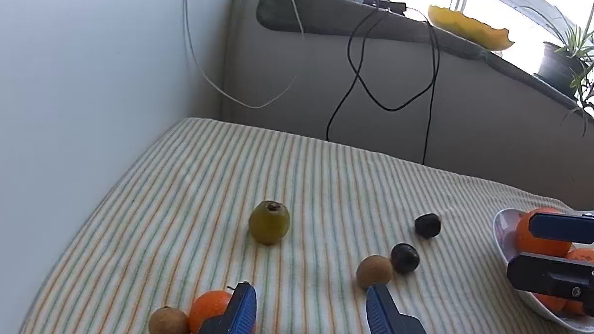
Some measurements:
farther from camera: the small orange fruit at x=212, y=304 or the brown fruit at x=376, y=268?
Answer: the brown fruit
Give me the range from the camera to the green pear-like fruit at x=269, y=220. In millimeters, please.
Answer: 224 mm
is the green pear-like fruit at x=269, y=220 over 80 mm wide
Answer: no
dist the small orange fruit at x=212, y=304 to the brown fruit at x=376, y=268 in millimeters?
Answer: 119 mm
